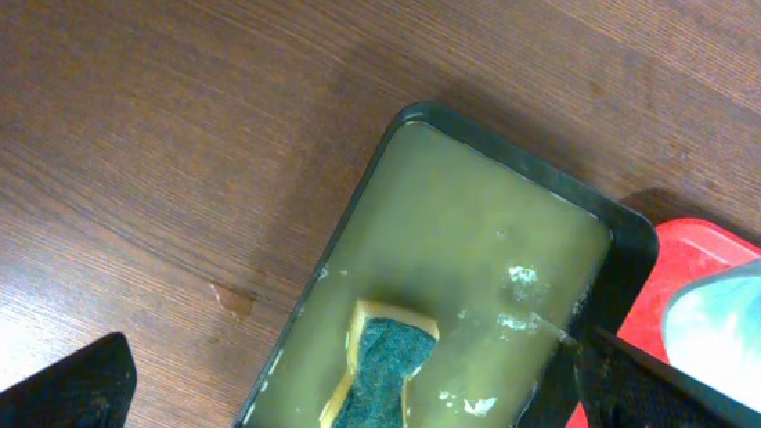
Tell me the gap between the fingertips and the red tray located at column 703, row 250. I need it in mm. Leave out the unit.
335

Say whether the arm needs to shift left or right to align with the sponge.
right

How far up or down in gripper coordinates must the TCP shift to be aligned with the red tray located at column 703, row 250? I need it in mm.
down 103

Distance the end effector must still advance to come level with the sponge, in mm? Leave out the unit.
145

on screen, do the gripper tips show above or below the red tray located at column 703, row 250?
below

